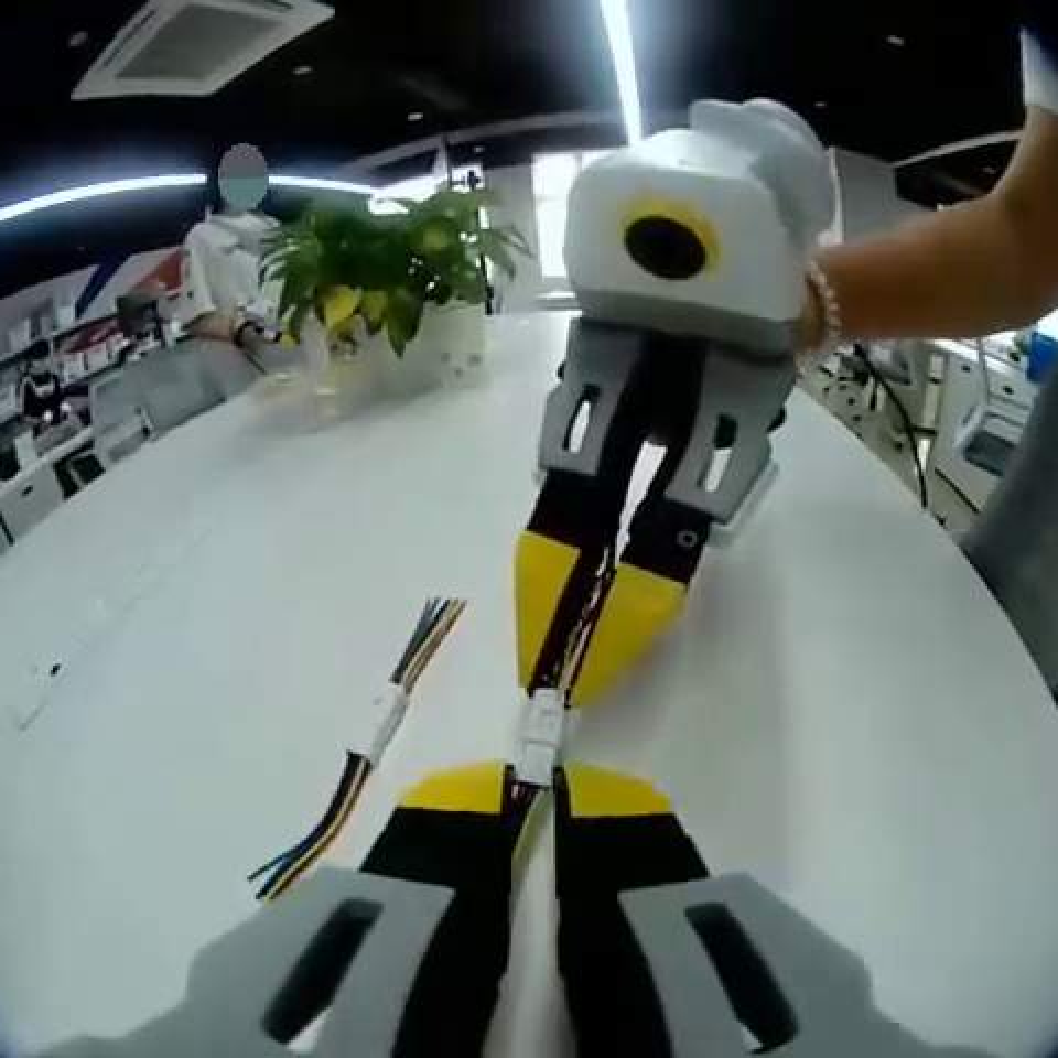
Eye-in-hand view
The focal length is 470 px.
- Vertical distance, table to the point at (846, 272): 15.3 centimetres
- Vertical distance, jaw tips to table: 3.2 centimetres
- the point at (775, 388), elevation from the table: 10.6 centimetres
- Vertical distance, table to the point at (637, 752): 0.0 centimetres
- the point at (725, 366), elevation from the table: 11.1 centimetres
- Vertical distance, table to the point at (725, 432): 9.2 centimetres
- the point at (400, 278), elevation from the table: 16.3 centimetres
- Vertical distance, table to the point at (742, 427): 9.5 centimetres
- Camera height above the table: 14.3 centimetres
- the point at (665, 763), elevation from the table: 0.0 centimetres
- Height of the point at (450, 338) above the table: 6.8 centimetres
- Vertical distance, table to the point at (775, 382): 10.7 centimetres
